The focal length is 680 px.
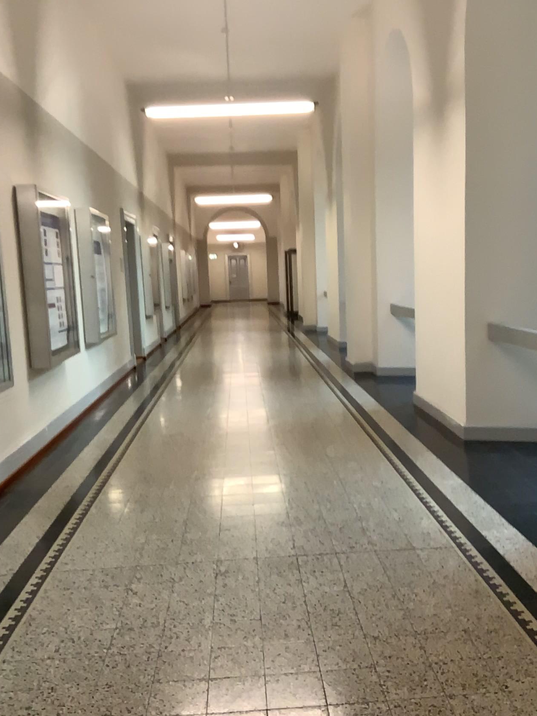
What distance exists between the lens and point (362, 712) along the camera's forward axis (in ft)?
7.32

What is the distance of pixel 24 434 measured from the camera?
4961 mm

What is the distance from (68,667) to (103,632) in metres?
0.25

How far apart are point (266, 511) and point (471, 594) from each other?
1.43m

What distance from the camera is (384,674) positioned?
2423mm

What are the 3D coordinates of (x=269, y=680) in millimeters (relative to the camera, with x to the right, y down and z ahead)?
(5, 1136, 2425)

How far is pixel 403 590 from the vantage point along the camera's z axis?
302 cm

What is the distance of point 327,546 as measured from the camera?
11.6 ft

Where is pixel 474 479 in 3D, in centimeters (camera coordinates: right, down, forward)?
(134, 79, 443)

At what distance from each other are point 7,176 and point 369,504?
10.7ft

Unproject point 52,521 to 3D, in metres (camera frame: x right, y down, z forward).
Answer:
(-1.28, 0.97, 4.09)

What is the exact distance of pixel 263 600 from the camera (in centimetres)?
300

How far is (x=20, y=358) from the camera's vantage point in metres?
4.90

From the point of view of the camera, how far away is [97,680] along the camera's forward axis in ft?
8.11

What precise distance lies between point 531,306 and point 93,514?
3237 mm

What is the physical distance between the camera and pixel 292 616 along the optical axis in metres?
2.85

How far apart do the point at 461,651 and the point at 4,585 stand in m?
2.08
